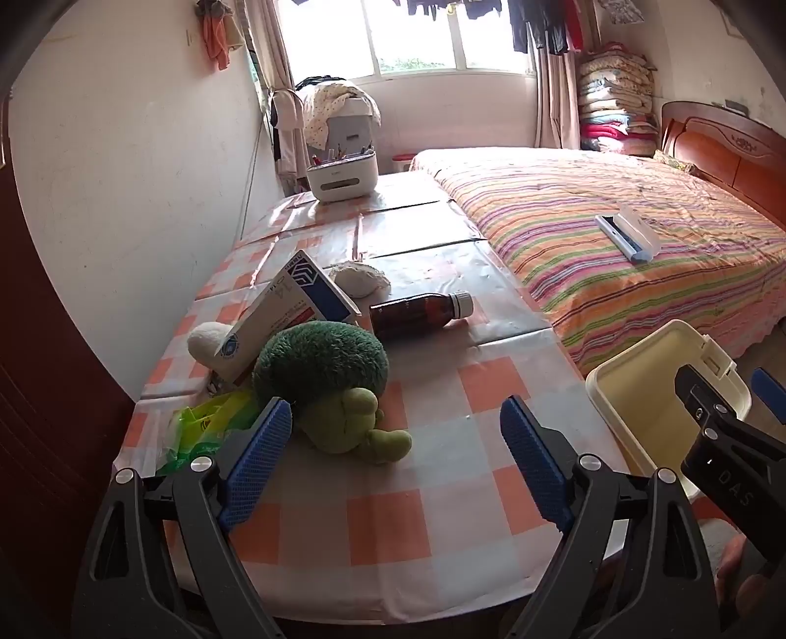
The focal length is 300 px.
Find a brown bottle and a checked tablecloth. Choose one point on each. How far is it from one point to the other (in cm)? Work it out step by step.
Brown bottle: at (418, 312), depth ≈ 32.1 cm
Checked tablecloth: at (442, 393), depth ≈ 27.1 cm
Offset in the image plane ≈ 7.8 cm
Depth offset = 32.1 − 27.1 = 5.0 cm
Total distance = √(offset in the image plane² + depth offset²) = √(7.8² + 5.0²) = 9.3 cm
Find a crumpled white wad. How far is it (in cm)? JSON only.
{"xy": [361, 280], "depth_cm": 38.9}
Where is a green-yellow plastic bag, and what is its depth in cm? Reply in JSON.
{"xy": [207, 428], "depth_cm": 22.0}
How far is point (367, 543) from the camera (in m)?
0.173
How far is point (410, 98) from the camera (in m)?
2.115
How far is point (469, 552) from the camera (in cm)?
15.8
